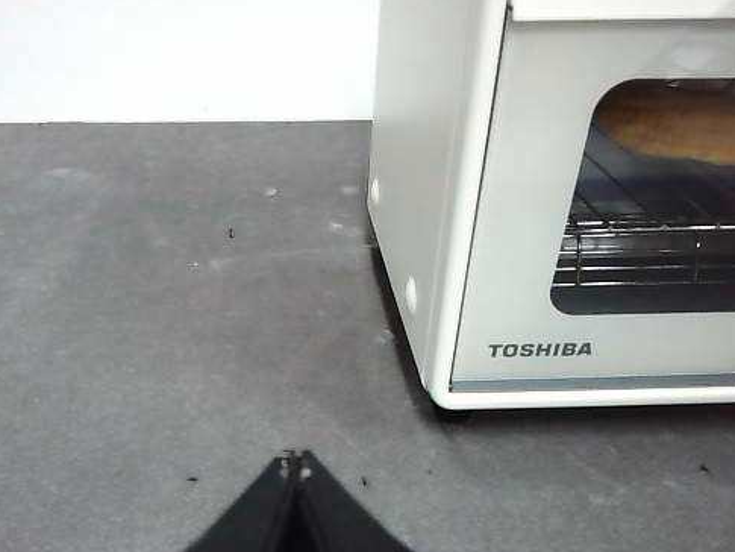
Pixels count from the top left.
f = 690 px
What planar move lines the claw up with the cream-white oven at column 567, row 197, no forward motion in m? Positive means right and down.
+0.091, -0.032
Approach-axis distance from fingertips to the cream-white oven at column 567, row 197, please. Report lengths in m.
0.131
